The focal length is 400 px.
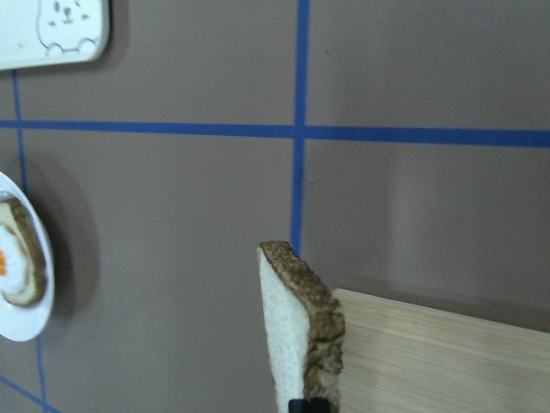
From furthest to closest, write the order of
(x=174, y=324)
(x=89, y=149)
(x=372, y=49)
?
(x=89, y=149)
(x=174, y=324)
(x=372, y=49)

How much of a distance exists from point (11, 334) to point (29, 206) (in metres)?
0.194

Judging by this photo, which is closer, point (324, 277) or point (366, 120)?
point (366, 120)

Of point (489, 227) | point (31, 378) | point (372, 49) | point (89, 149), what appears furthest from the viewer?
point (31, 378)

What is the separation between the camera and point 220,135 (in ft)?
1.146

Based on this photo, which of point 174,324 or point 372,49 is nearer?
point 372,49

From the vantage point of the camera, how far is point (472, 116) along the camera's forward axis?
0.252 metres

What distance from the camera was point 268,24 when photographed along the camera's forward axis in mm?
312

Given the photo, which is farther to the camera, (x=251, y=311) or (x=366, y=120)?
(x=251, y=311)

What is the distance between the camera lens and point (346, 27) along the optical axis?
28.3cm

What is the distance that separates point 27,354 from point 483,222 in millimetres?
614

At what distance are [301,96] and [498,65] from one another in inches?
5.23

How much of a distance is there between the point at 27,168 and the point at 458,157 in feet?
1.630

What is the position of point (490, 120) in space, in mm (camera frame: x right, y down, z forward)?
(133, -53, 247)

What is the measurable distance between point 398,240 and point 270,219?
0.348 feet

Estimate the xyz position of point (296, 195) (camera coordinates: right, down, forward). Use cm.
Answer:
(1.7, -0.8, 32.0)

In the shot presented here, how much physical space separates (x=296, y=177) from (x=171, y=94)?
150 mm

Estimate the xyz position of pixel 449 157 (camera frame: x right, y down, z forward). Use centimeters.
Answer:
(11.4, -3.2, 26.1)

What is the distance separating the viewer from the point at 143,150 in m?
0.398

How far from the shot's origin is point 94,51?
40.1 centimetres

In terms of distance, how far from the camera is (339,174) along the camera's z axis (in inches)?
11.80

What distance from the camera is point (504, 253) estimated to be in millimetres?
253

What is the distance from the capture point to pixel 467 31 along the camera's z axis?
24.6 centimetres
